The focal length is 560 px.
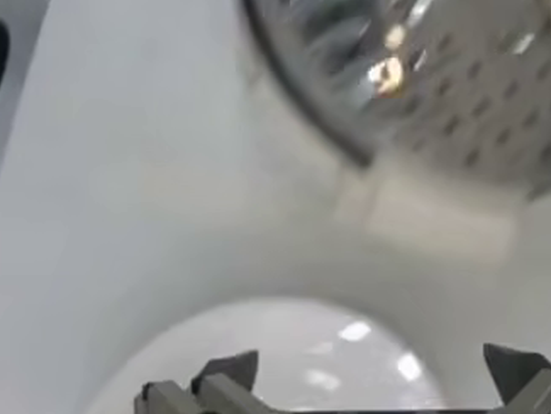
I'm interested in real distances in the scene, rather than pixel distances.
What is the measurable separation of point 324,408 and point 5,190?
0.980 ft

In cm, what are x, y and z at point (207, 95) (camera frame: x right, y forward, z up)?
(-5.3, 47.1, 9.0)

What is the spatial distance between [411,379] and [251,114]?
25.3 cm

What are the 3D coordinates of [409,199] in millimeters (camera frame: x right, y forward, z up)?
(67, 273, 4)

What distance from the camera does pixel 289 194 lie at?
1.537 feet

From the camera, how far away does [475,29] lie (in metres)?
0.34

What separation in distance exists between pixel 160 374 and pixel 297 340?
4.18 inches

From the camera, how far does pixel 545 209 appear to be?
0.49 meters

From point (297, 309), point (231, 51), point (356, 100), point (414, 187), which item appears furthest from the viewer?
point (231, 51)

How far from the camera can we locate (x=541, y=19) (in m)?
0.35

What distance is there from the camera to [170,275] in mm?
454

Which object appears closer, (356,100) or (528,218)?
(356,100)

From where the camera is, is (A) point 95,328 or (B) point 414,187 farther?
(A) point 95,328

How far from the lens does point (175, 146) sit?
0.47 m

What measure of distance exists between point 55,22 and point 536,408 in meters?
0.45

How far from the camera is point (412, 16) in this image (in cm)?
34.1

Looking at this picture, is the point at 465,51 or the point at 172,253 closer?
the point at 465,51

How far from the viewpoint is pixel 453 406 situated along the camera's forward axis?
1.510 feet

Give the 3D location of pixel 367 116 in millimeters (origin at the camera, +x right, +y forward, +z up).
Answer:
(55, 329, 53)

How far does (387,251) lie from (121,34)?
0.916 ft

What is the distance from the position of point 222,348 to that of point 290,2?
0.843 feet

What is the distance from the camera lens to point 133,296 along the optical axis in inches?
17.74

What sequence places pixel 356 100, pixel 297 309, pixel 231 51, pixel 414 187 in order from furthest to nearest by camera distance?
pixel 231 51 > pixel 297 309 > pixel 356 100 > pixel 414 187
